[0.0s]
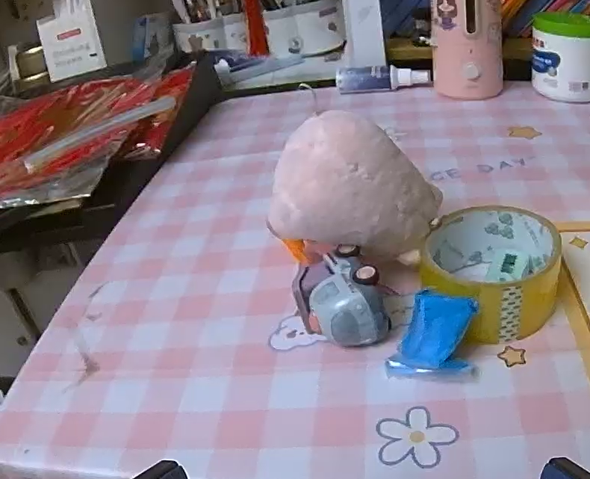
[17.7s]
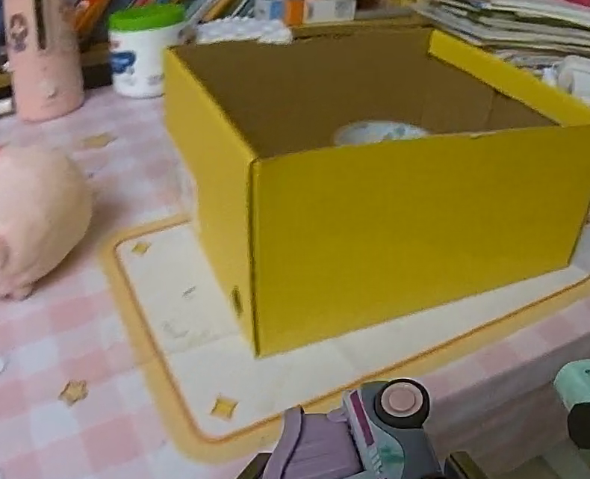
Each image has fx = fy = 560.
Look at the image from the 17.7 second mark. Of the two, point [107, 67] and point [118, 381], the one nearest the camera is point [118, 381].
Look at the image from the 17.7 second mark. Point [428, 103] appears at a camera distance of 0.504 m.
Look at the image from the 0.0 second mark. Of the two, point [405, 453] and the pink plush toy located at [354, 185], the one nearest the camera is point [405, 453].
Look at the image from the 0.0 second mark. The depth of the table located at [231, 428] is 0.285 m.
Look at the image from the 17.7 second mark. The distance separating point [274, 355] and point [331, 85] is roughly 0.258 m.
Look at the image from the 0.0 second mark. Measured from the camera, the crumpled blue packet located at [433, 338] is 0.281 m away.
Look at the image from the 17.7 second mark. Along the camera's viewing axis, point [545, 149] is 0.297 m out.
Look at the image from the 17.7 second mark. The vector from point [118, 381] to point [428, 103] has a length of 0.369 m.
